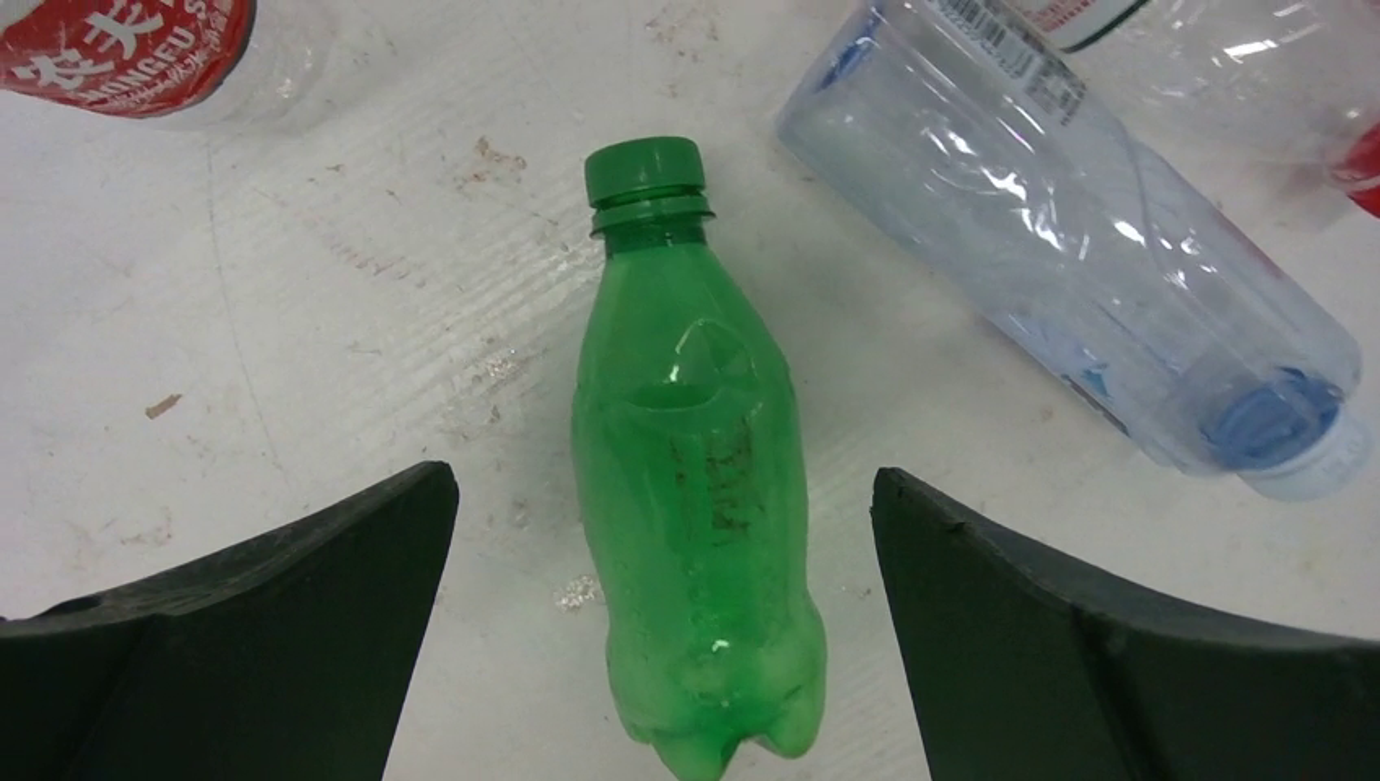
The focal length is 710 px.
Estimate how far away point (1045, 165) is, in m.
0.163
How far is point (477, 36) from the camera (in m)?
0.198
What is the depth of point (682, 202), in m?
0.170
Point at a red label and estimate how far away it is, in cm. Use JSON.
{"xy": [127, 57], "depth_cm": 13.3}
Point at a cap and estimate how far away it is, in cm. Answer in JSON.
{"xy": [1320, 471], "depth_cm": 18.6}
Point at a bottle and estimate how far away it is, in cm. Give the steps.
Position in the image: (682, 423)
Opposite edges: (577, 472), (800, 444)
Apparent size = √((800 − 577)² + (472 − 444)²) = 225 px
Actual size ≈ 5.5 cm
Distance from the camera = focal length × actual size / apparent size = 710 × 5.5 / 225 = 17.4 cm
